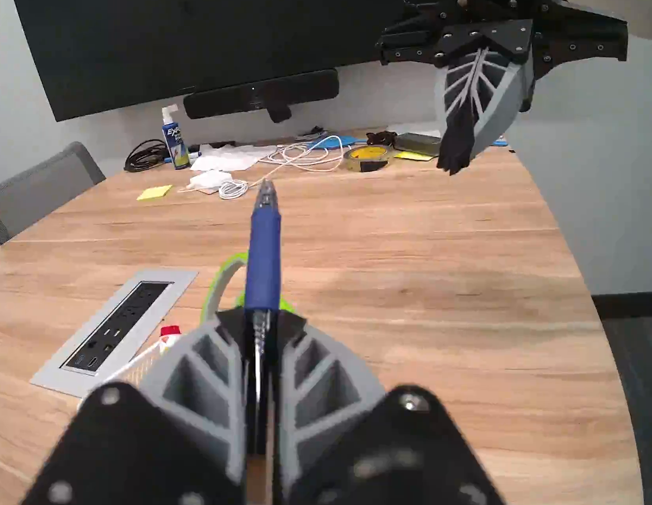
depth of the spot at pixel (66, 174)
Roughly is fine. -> 1.05 m
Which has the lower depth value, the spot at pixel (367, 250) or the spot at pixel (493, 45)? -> The spot at pixel (493, 45)
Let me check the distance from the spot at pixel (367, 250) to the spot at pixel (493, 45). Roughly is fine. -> 0.39 m
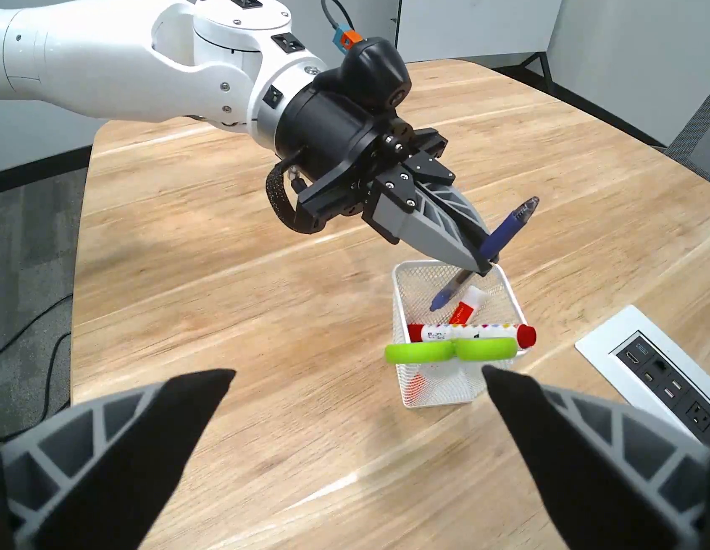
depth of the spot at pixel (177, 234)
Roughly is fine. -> 0.51 m
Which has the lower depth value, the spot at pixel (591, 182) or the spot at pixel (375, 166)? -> The spot at pixel (375, 166)
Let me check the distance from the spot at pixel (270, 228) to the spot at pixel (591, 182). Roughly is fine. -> 0.54 m
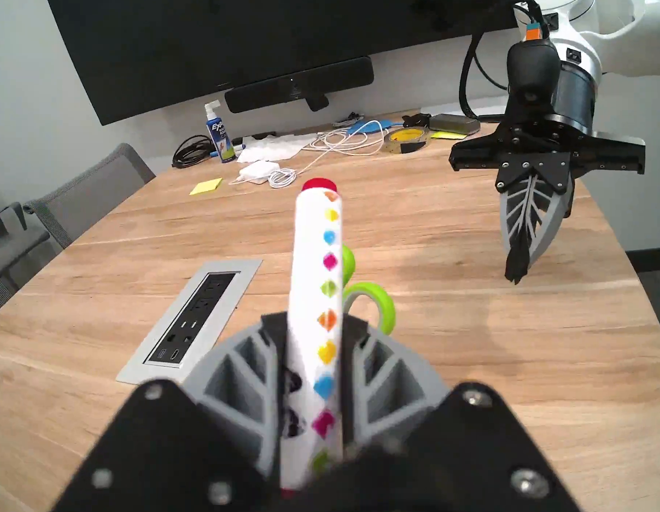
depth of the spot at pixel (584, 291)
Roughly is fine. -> 0.38 m
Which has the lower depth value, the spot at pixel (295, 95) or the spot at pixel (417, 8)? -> The spot at pixel (417, 8)
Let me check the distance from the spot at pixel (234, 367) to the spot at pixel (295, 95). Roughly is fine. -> 1.05 m
